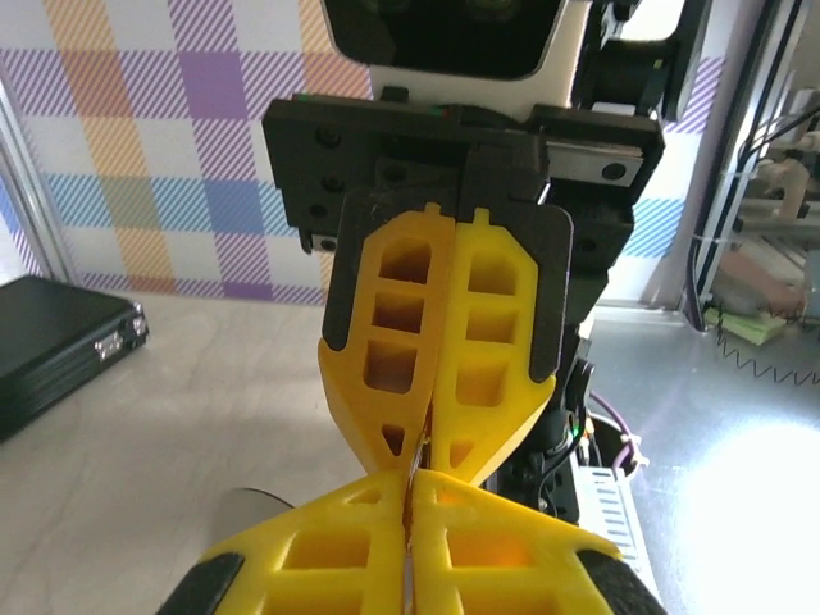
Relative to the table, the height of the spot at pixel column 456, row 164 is 14 inches.
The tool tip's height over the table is 12 inches.
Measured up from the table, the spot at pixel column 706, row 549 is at 0 inches.
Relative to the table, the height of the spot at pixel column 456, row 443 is 12 inches.
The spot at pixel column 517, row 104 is 14 inches above the table.
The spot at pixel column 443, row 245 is 13 inches above the table.
